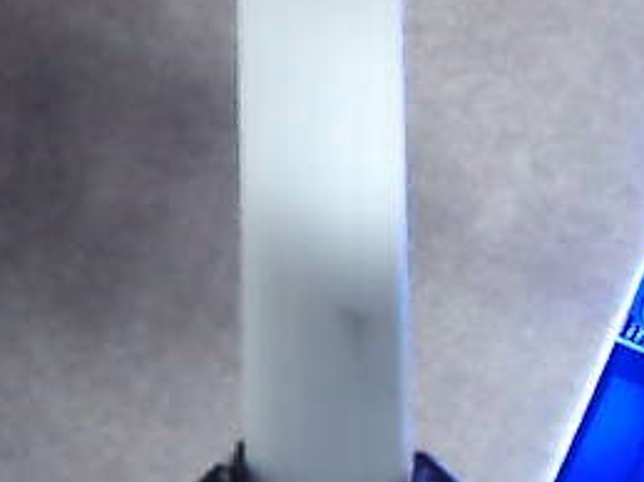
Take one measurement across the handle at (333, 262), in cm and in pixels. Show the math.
Actual size: about 1.7 cm
Opposite edges: (241, 265), (405, 260)
Size in the image = sqrt((405 - 241)^2 + (265 - 260)^2) = 164 px
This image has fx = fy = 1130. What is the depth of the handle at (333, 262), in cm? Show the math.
Distance from the camera = focal length * actual size / size in the image = 1130 * 1.7 / 164 = 11.7 cm
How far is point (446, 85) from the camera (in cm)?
24.3
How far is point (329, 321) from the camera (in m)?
0.12
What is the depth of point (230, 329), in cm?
24.6
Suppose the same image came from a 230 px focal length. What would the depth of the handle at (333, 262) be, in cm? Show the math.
Distance from the camera = focal length * actual size / size in the image = 230 * 1.7 / 164 = 2.4 cm
